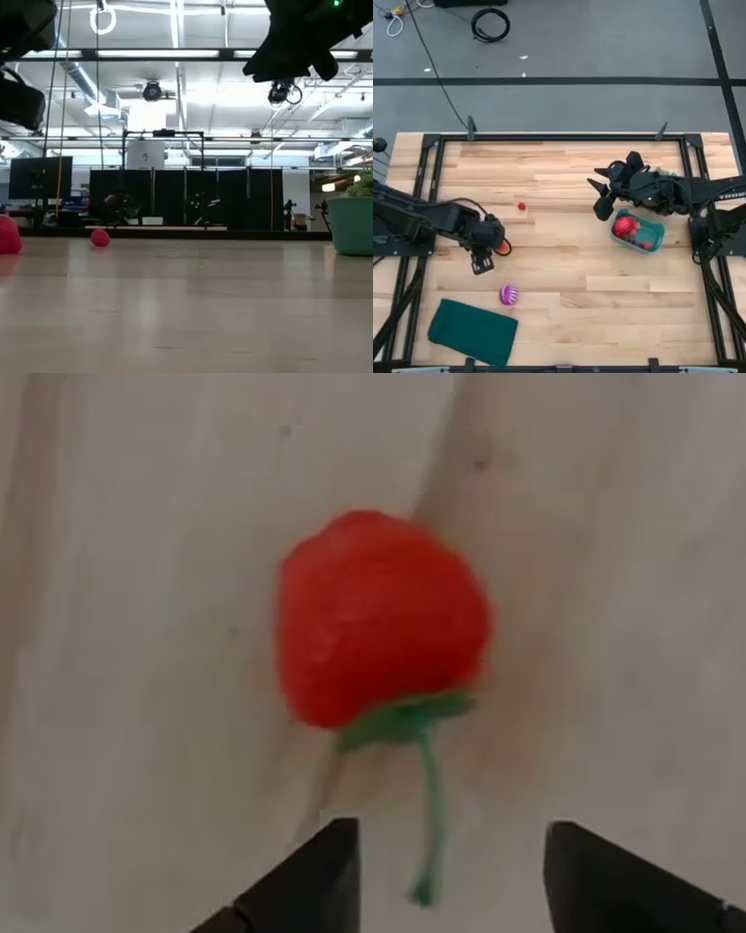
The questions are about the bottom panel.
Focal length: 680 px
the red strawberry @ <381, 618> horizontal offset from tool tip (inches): 0.5 to the left
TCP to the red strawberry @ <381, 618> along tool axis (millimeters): 16
